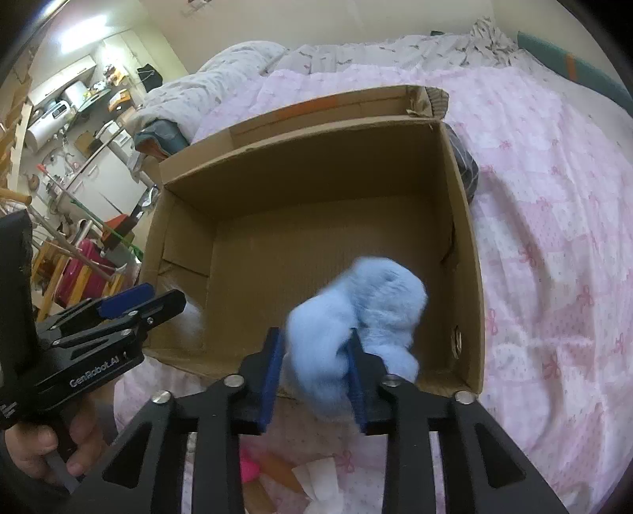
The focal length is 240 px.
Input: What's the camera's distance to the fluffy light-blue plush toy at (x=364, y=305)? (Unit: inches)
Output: 5.1
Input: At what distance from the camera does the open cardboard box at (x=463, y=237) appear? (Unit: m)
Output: 0.126
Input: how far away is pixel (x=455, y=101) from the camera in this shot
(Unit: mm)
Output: 349
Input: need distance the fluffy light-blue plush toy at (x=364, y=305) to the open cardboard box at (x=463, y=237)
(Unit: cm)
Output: 7.4
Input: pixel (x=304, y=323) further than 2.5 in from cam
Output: yes
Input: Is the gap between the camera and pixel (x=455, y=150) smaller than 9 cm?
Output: no
